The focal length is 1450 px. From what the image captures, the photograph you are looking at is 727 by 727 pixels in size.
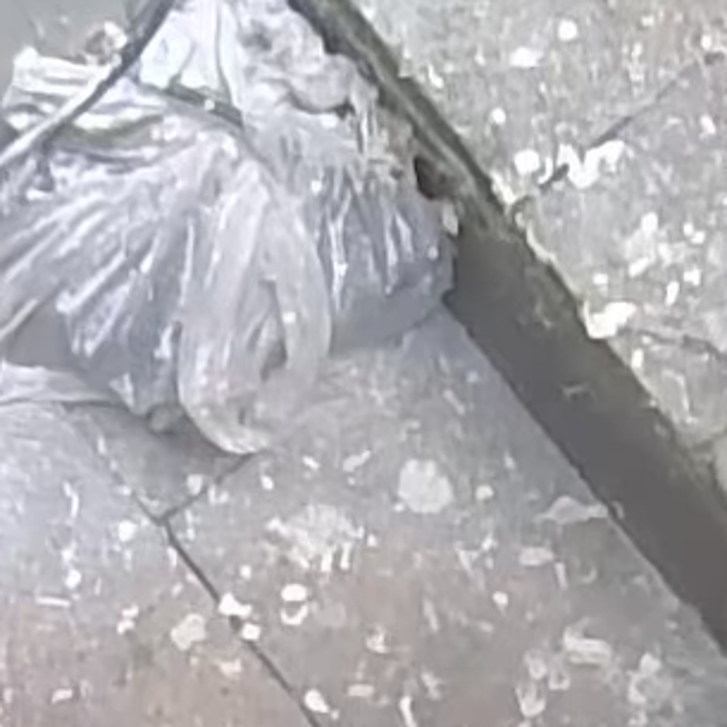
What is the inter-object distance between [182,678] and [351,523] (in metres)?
0.093

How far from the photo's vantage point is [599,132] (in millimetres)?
496

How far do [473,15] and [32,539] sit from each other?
0.260m

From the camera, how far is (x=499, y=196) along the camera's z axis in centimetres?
49.1

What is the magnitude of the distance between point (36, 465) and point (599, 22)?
0.888 ft

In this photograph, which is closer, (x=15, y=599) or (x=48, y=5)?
(x=48, y=5)

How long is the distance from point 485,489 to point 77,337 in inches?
7.06

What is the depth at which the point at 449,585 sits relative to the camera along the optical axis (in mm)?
585

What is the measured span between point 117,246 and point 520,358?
6.99 inches

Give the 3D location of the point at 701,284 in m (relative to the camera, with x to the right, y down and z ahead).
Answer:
(0.112, -0.025, 0.490)

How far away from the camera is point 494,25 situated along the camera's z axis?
0.499 meters

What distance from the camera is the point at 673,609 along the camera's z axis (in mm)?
594

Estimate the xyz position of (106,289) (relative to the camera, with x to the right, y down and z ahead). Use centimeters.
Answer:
(-9.3, -2.6, 52.1)

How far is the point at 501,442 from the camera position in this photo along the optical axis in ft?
1.962

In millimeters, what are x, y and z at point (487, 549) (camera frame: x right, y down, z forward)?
(51, 76, 590)

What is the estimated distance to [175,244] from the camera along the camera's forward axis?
1.662 ft

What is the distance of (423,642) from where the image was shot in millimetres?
580

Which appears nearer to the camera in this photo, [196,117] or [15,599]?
[196,117]

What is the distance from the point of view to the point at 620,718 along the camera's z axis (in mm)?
583

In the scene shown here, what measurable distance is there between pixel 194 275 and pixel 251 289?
0.021 meters
